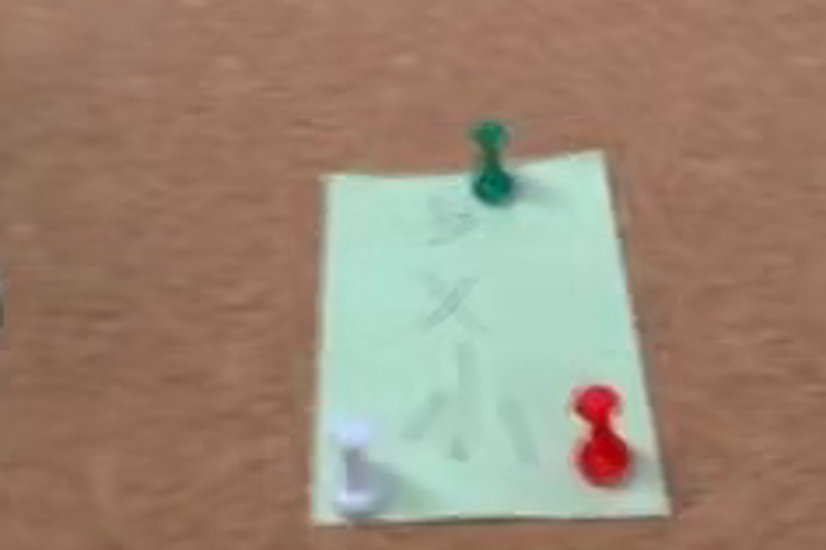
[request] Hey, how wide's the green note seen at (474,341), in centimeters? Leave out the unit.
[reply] 5.0
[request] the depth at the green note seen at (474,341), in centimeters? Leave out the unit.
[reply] 21.9
